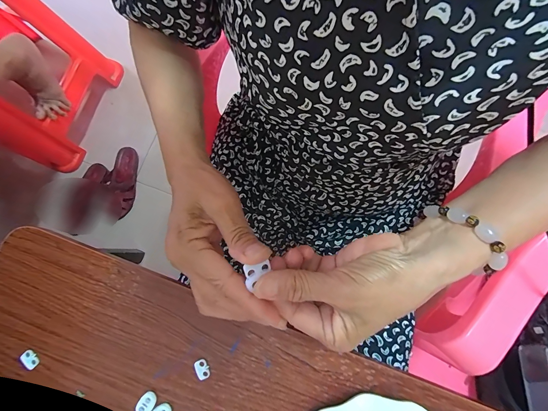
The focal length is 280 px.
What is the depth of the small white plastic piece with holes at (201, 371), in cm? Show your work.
Edges: (197, 360), (206, 379)
True span ≈ 2.2 cm
Apparent span = √((206 - 197)² + (379 - 360)²) = 21 px
Distance = focal length × true span / apparent span = 280 × 2.2 / 21 = 29.3 cm
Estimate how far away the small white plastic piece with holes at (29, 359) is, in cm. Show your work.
Edges: (22, 353), (36, 367)
True span ≈ 2.1 cm
Apparent span = √((36 - 22)² + (367 - 353)²) = 20 px
Distance = focal length × true span / apparent span = 280 × 2.1 / 20 = 29.4 cm
